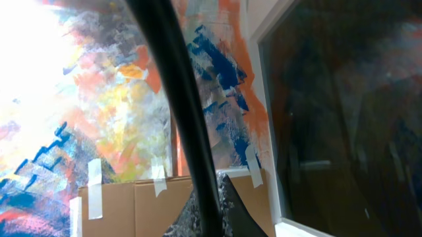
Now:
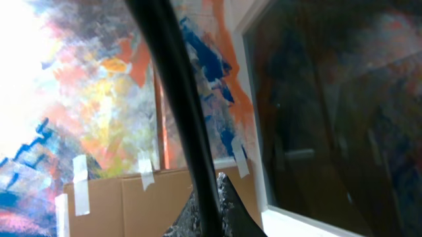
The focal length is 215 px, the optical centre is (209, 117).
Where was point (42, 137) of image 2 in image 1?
[60, 140]
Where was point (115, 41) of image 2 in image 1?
[133, 48]
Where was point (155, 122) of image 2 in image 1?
[169, 129]
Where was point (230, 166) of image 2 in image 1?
[243, 176]
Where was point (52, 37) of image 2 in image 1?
[73, 44]
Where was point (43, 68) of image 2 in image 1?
[64, 73]
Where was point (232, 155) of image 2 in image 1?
[245, 164]
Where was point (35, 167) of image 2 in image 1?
[52, 169]
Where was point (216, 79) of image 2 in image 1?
[231, 87]
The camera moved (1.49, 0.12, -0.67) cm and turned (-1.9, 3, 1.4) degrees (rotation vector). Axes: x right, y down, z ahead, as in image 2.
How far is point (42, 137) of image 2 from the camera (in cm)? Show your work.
Same point in image 1: (60, 140)
Lens distortion: small
Corrected for the turn = (60, 140) rotated by (1.9, -3, -1.4) degrees = (44, 137)
Shift in x = 44 − 42 = 2 px, too small to triangulate
Estimated depth ≈ 87.5 cm
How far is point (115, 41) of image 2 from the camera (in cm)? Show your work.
Same point in image 1: (133, 48)
Lens distortion: small
Corrected for the turn = (133, 48) rotated by (1.9, -3, -1.4) degrees = (117, 41)
Shift in x = 117 − 115 = 2 px, too small to triangulate
Estimated depth ≈ 105.6 cm
